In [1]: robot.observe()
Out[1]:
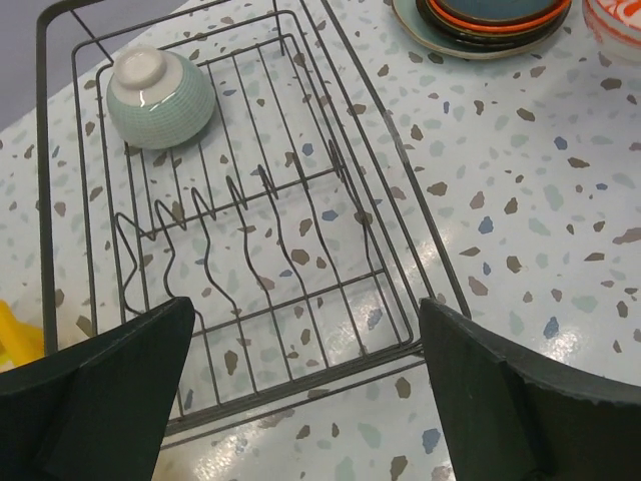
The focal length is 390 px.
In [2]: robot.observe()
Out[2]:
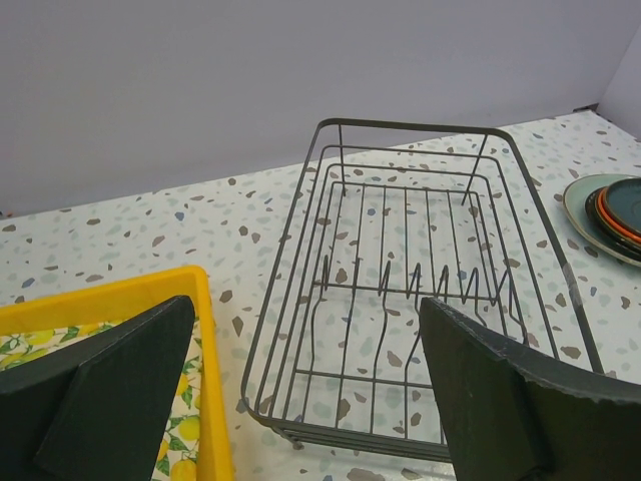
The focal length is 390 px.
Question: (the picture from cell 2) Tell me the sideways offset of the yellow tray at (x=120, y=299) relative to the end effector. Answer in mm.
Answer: Left 205 millimetres.

